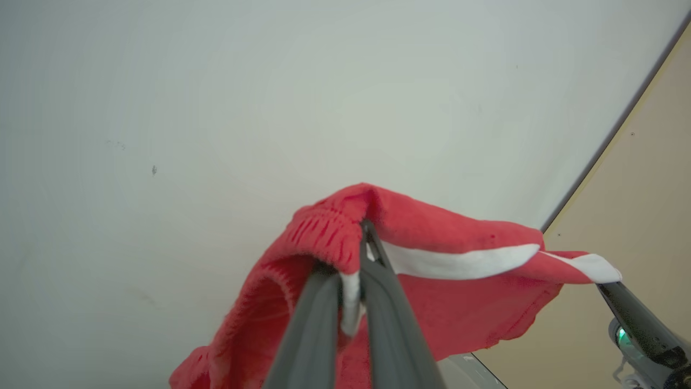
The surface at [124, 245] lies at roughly 265 millimetres from the camera.
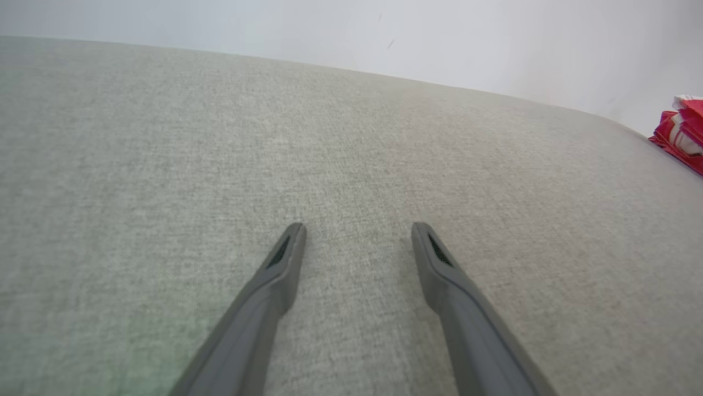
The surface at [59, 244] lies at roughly 76 millimetres from the camera.
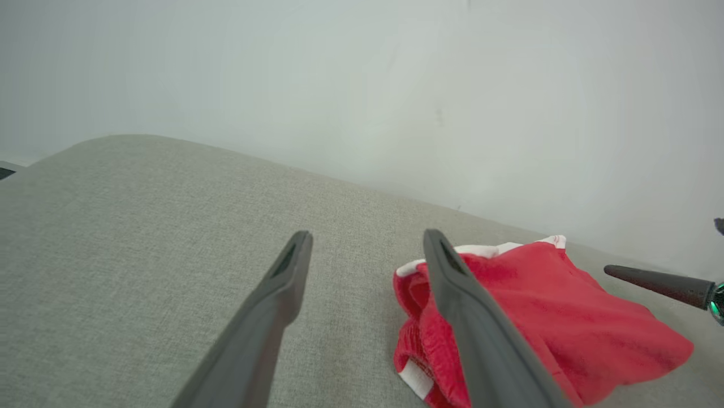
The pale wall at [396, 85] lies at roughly 461 millimetres from the camera.
